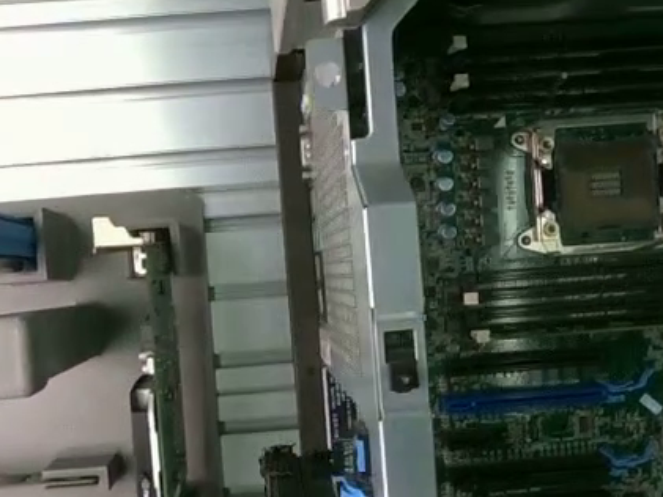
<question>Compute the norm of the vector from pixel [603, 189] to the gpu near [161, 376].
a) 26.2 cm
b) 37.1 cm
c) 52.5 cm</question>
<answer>a</answer>
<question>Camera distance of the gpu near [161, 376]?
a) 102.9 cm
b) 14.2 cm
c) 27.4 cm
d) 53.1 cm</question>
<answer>c</answer>
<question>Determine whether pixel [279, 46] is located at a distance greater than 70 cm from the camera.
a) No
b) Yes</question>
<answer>a</answer>
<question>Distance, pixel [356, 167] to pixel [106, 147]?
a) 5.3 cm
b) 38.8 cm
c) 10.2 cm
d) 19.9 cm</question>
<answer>d</answer>
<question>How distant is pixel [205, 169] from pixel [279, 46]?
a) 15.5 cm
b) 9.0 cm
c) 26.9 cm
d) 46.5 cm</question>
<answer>b</answer>
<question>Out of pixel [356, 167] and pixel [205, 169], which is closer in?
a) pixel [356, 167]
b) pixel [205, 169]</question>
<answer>a</answer>
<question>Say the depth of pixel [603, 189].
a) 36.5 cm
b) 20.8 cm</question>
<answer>a</answer>
